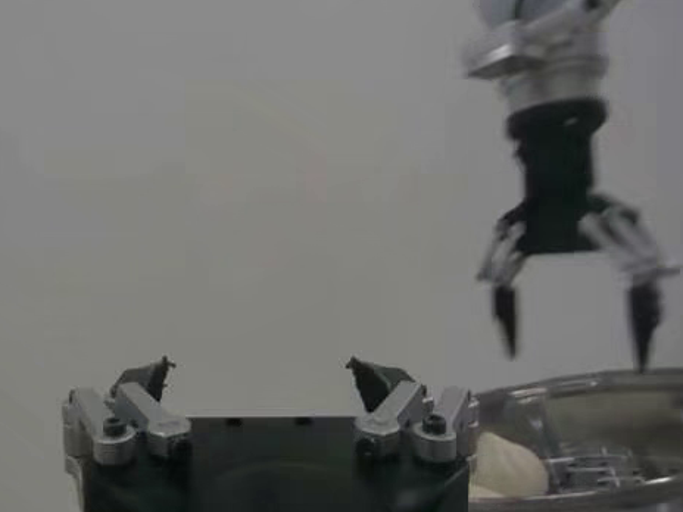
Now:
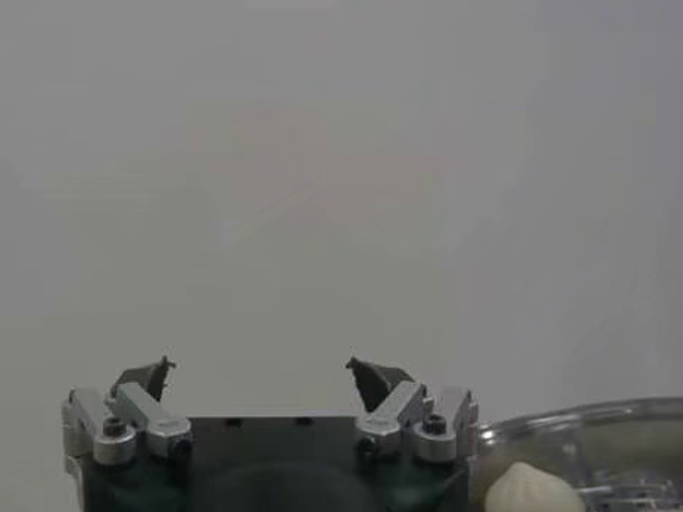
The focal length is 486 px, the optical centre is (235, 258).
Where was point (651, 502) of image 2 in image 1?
[611, 470]
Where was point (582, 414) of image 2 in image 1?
[548, 387]
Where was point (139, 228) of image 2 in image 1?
[116, 201]
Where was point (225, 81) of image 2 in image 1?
[207, 53]
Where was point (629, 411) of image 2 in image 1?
[593, 383]
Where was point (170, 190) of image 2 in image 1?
[148, 163]
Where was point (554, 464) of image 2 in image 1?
[521, 436]
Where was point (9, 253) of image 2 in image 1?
out of view
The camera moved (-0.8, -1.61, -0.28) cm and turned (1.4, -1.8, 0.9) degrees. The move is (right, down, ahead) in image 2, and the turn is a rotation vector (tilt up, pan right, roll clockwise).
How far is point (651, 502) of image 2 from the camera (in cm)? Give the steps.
In image 1: (611, 470)
Lens distortion: small
Corrected for the turn = (611, 470) rotated by (-1.4, 1.8, -0.9) degrees = (644, 484)
Disparity in y = 484 - 502 = -18 px
Pixels from centre = 484 - 258 = 226 px
Depth = (focal length · move down - pixels from centre · move ahead) / disparity = (486 · (-1.61) - 226 · (-0.28)) / (-18) = (-782.46 - (-63.28)) / (-18) = -719.18 / (-18) = 40.0 cm
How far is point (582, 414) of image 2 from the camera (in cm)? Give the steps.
In image 1: (548, 387)
Lens distortion: small
Corrected for the turn = (548, 387) rotated by (-1.4, 1.8, -0.9) degrees = (574, 397)
Disparity in y = 397 - 414 = -17 px
Pixels from centre = 397 - 258 = 139 px
Depth = (focal length · move down - pixels from centre · move ahead) / disparity = (486 · (-1.61) - 139 · (-0.28)) / (-17) = (-782.46 - (-38.92)) / (-17) = -743.54 / (-17) = 43.7 cm
